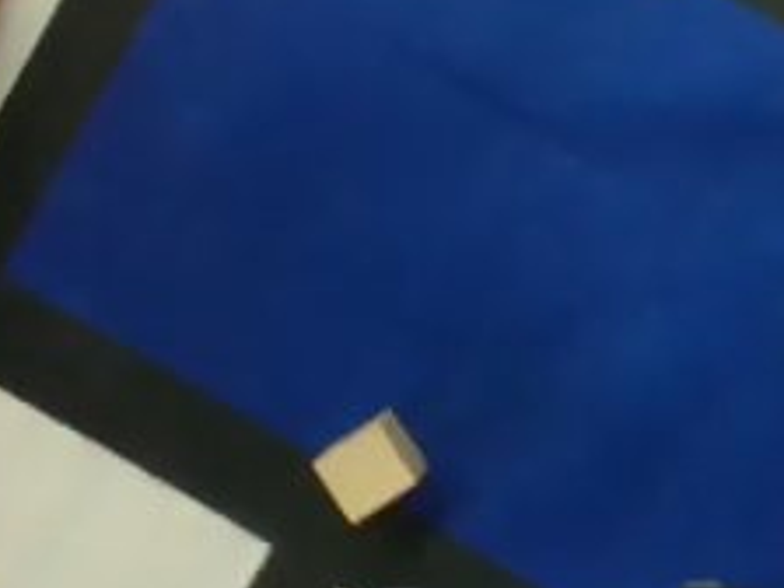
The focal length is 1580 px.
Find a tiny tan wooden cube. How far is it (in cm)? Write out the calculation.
Position in the image: (369, 467)
Endpoints: (333, 493), (412, 441)
Span in pixels = √((412 − 333)² + (493 − 441)²) = 95 px
Real span ≈ 2.3 cm
Distance = focal length × real span ÷ span in pixels = 1580 × 2.3 ÷ 95 = 38.3 cm
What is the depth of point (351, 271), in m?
0.41
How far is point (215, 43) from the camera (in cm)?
41.3
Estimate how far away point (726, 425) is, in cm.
41.1
